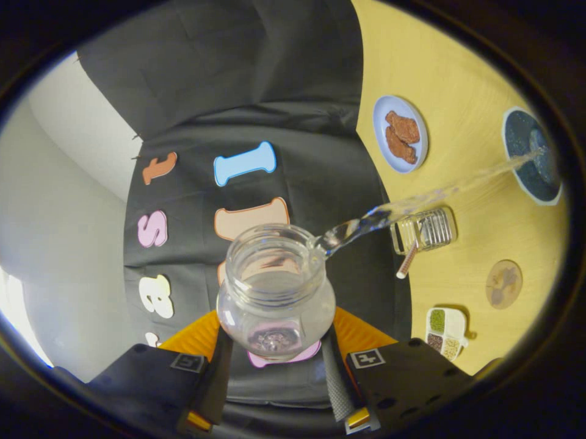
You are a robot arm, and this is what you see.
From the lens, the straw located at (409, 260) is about 29.5 cm away.
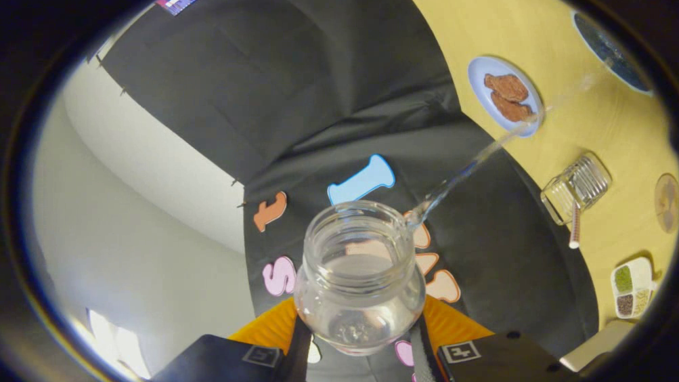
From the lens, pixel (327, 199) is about 98.0 cm away.
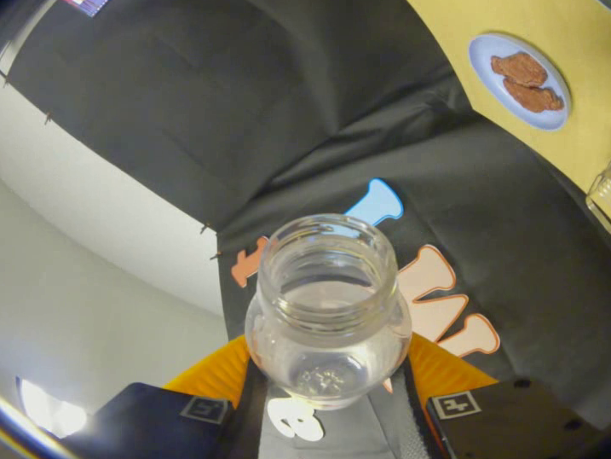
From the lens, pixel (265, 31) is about 55.0 cm away.
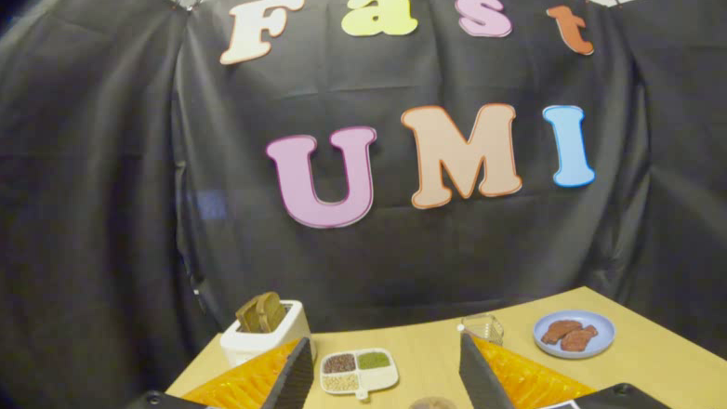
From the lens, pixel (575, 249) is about 86.1 cm away.
